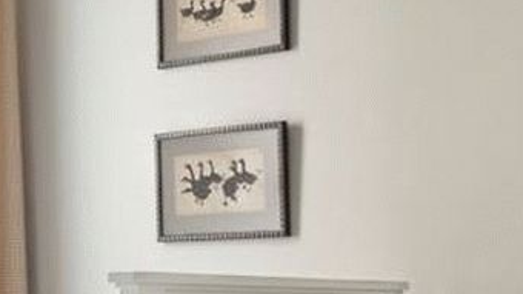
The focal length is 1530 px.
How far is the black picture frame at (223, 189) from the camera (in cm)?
349.2
